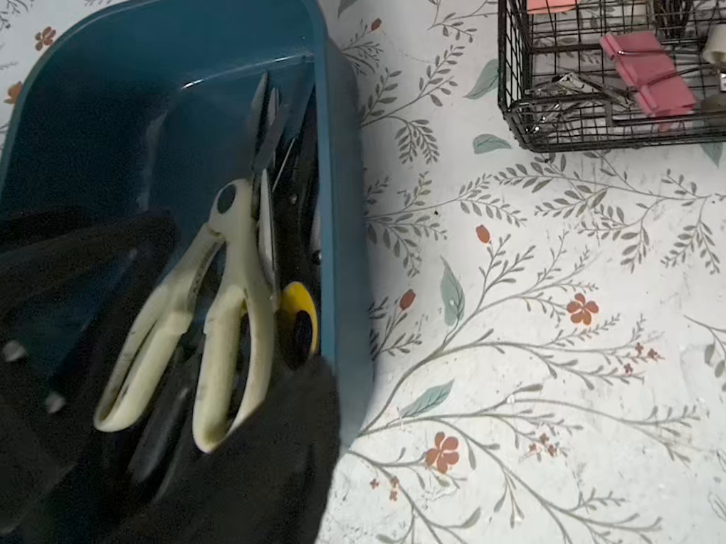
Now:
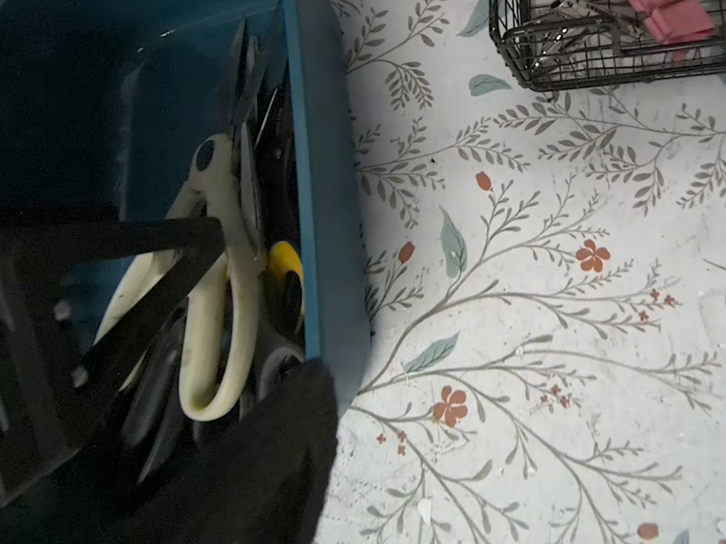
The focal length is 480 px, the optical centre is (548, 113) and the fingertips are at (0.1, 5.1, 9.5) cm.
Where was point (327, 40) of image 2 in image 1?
[346, 95]
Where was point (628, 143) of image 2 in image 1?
[618, 203]
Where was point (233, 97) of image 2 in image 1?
[254, 145]
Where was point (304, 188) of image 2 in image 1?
[325, 230]
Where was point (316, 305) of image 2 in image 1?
[332, 335]
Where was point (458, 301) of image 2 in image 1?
[455, 348]
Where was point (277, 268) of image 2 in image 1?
[289, 308]
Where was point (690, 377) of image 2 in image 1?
[670, 430]
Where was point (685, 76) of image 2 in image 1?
[669, 144]
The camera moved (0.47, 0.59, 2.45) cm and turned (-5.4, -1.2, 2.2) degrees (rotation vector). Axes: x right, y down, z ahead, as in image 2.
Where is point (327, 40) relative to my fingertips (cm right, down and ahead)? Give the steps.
In image 1: (346, 95)
Lens distortion: small
With the camera's turn undone = (346, 95) rotated by (5.4, 1.2, -2.2) degrees = (355, 57)
Parallax in x = 355 - 327 = 28 px
Pixels from centre = 355 - 548 = -193 px
Depth = (focal length * move right - pixels from centre * move ahead) / parallax = (480 * 0.47 - (-193) * 2.45) / 28 = (225.6 - (-472.85)) / 28 = 698.45 / 28 = 24.9 cm
Right of the camera ~ -11.5 cm
Down from the camera ~ -3.5 cm
From the fingertips = (right, down, depth) - fingertips = (-11.5, -3.5, 24.9) - (0.1, 5.1, 9.5) = (-11.6, -8.6, 15.4) cm
If I closed now, would that point be between the fingertips? no
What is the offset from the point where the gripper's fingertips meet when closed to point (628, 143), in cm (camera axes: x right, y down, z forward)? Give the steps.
In image 1: (618, 203)
Lens distortion: small, but non-square pixels can throw off triangulation
Depth ~ 24.3 cm
Right of the camera = (x - centre x) * depth / focal length = (628 - 548) * 24.3 / 480 = 4.0 cm
Down from the camera = (y - centre y) * depth / focal length = (143 - 113) * 24.3 / 480 = 1.5 cm
From the fingertips = (right, down, depth) - fingertips = (4.0, 1.5, 24.3) - (0.1, 5.1, 9.5) = (3.9, -3.6, 14.8) cm
If I closed now, would that point be between the fingertips? no
